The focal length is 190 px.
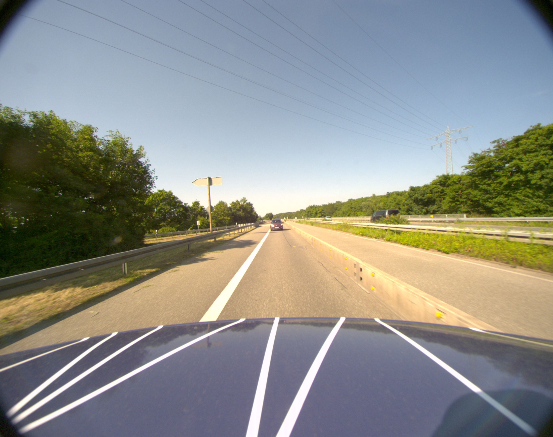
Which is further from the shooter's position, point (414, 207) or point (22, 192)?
point (414, 207)

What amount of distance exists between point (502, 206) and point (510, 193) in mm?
1590

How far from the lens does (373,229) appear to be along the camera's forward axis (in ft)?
49.0

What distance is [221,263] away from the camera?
7563 mm

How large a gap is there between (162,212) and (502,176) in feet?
159

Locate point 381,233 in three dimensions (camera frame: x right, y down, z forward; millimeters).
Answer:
(6927, 867, 12997)

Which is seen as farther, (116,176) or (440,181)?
(440,181)

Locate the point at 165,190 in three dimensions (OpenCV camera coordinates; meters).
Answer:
(-23.11, -6.23, 40.04)

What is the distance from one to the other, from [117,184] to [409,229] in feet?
60.5

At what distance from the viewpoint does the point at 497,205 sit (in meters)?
22.0

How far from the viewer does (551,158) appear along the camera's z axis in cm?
1688

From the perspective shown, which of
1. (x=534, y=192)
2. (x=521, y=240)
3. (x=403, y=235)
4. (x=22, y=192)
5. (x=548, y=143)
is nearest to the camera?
(x=521, y=240)

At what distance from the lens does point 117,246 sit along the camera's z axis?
35.0ft

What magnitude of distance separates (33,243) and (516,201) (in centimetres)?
3656

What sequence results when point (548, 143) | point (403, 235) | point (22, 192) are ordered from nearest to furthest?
1. point (22, 192)
2. point (403, 235)
3. point (548, 143)

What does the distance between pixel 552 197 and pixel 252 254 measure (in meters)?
27.5

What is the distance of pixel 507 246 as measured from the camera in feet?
20.2

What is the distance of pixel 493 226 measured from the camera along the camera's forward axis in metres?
18.5

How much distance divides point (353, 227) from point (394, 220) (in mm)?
4854

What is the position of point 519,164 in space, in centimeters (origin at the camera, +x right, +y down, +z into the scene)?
(2328, -538, 1869)

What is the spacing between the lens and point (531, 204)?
1838 cm

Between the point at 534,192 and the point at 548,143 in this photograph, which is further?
the point at 534,192

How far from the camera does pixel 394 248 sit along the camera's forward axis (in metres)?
9.46
